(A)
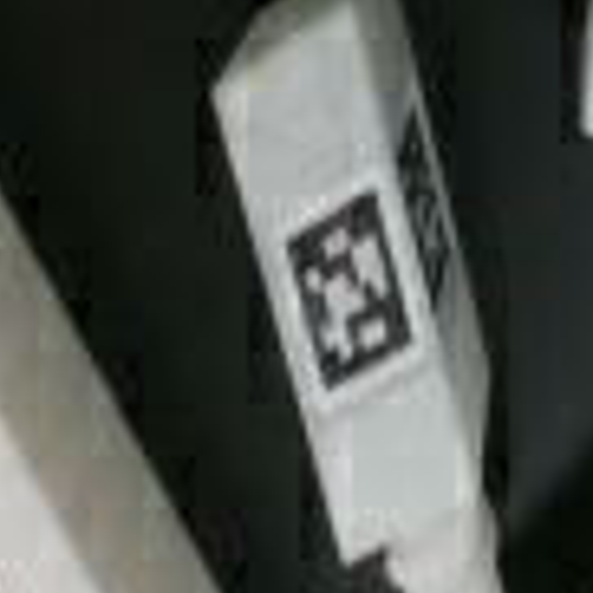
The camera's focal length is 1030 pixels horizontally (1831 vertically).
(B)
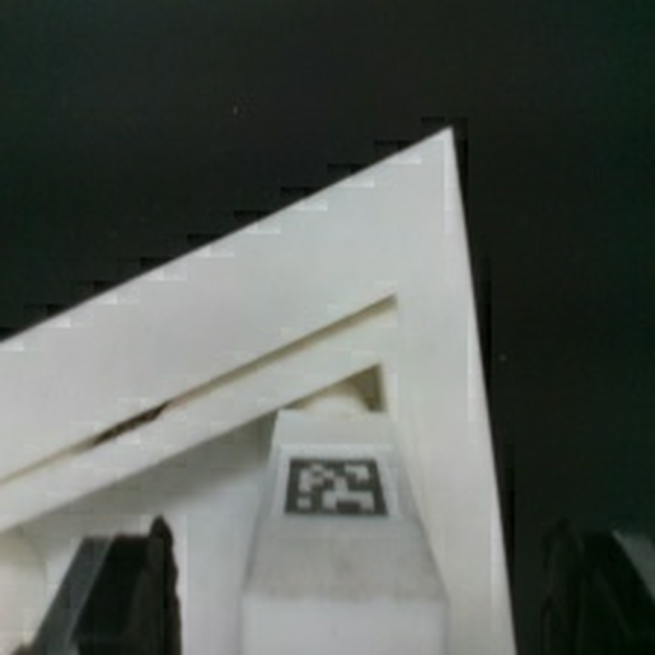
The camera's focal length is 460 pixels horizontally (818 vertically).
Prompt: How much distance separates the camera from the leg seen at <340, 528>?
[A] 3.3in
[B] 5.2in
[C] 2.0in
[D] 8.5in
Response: [A] 3.3in

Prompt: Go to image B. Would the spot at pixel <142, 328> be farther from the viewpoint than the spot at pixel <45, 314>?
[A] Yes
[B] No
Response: [B] No

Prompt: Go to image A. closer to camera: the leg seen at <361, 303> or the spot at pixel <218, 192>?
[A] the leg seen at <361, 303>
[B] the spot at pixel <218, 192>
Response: [A] the leg seen at <361, 303>

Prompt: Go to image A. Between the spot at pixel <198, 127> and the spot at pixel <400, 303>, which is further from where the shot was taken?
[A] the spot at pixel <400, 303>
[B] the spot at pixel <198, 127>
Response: [B] the spot at pixel <198, 127>

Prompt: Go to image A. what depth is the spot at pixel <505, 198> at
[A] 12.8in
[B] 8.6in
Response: [B] 8.6in

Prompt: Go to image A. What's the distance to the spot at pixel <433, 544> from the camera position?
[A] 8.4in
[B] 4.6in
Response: [A] 8.4in

